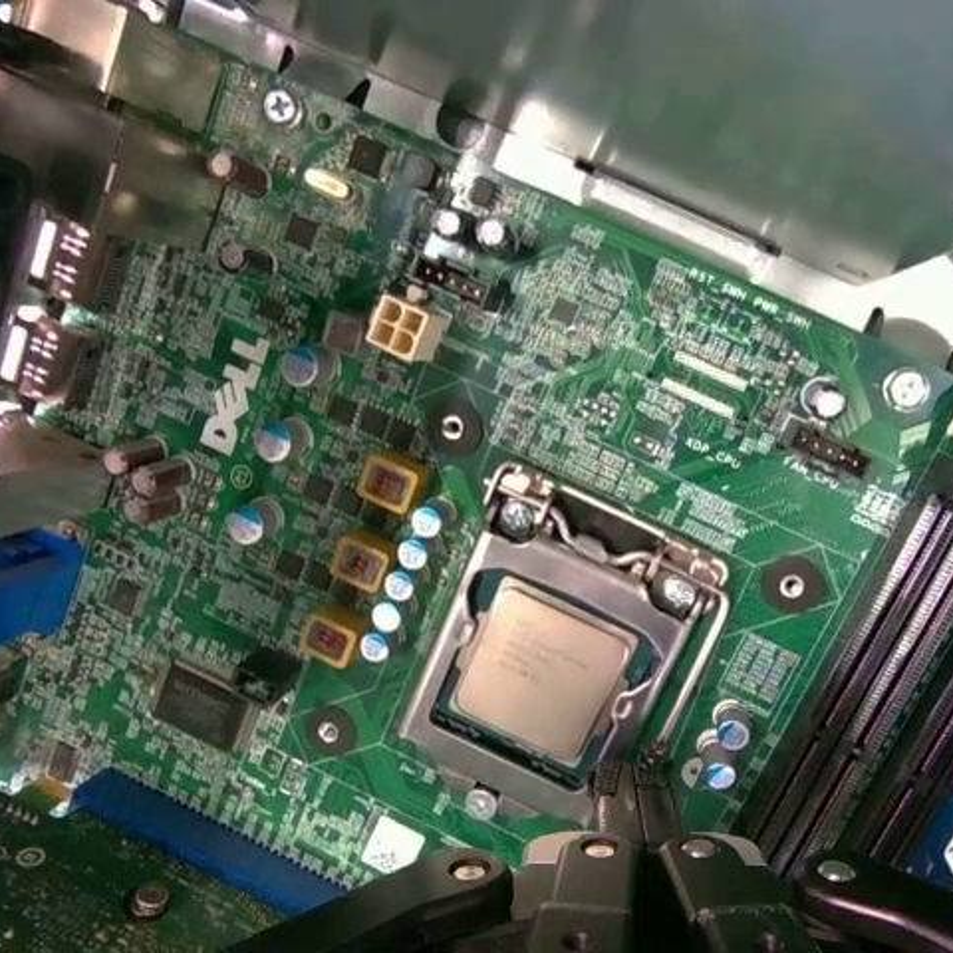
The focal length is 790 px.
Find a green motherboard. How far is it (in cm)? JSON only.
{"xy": [618, 368], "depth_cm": 15.5}
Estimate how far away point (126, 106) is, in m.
0.137
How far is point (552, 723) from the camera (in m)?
0.164
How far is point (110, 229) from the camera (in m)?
0.137
